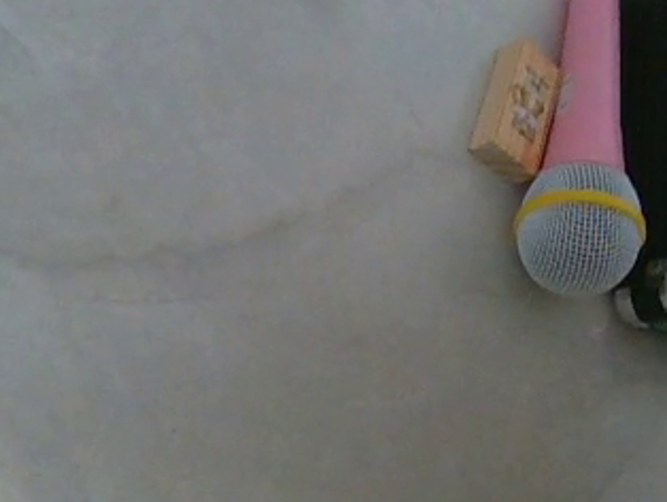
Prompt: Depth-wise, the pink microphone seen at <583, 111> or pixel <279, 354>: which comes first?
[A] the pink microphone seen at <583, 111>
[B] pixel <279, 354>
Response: [B] pixel <279, 354>

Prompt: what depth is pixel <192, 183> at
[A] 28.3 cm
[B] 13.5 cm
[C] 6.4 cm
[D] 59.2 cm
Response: [A] 28.3 cm

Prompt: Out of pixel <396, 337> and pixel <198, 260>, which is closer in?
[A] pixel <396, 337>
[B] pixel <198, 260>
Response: [B] pixel <198, 260>

